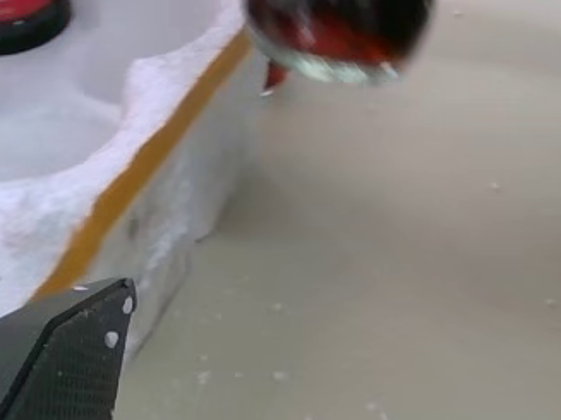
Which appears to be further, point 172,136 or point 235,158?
point 235,158

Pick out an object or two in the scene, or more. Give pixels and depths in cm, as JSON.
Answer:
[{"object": "empty well", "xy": [105, 26], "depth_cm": 30.4}]

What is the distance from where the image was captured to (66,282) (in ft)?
0.643

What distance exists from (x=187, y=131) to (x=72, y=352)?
7.18 inches

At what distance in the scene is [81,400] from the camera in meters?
0.080

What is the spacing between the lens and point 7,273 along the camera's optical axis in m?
0.189

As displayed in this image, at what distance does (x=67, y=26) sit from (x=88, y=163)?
0.114m

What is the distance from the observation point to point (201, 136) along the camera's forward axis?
0.271m

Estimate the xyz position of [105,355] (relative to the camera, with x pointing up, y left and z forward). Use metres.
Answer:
(-0.019, 0.023, 0.090)

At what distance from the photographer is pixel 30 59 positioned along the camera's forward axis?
293 mm

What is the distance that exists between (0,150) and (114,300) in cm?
17.7

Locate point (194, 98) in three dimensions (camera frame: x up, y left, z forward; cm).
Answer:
(4.1, 3.2, 25.5)

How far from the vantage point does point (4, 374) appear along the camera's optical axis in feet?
0.222

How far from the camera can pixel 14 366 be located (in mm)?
69

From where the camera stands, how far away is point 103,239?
21.3 centimetres
